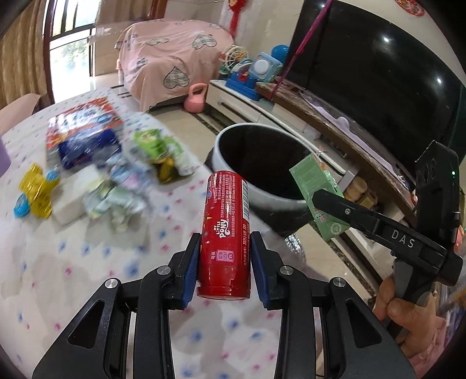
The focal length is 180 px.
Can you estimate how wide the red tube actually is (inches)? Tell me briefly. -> The red tube: about 1.1 in.
